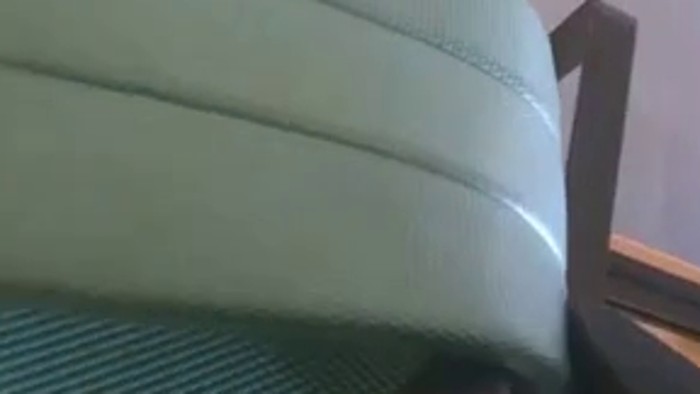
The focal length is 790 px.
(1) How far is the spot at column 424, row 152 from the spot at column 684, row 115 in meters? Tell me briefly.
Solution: It comes to 1.506 metres.
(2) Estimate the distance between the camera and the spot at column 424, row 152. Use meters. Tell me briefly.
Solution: The depth is 0.098 metres.
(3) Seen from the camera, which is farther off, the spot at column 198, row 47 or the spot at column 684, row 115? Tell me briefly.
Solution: The more distant is the spot at column 684, row 115.
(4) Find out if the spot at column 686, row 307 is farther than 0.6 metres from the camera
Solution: no
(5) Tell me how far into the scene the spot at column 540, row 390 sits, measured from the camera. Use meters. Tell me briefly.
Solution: About 0.089 metres.
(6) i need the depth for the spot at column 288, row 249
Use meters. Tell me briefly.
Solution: The depth is 0.089 metres.
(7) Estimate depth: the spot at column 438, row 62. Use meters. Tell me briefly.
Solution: Depth: 0.106 metres.
